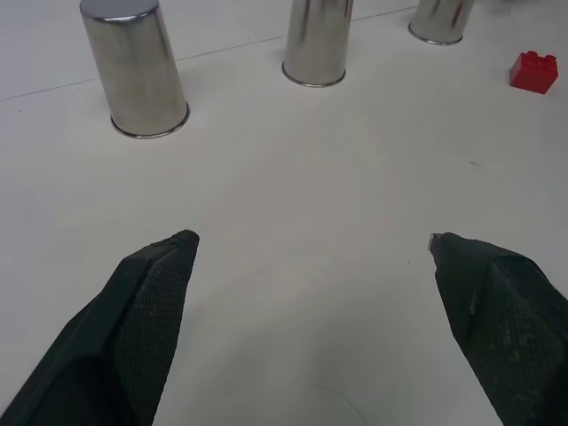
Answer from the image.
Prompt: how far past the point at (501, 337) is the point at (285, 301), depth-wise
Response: Depth difference is 0.097m.

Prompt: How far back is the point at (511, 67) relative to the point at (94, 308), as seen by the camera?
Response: Estimated 0.280m.

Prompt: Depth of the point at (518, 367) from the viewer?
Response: Estimated at 0.064m.

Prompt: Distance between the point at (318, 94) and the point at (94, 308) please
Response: The distance is about 0.275m.

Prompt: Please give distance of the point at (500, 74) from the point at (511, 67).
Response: Around 0.021m.

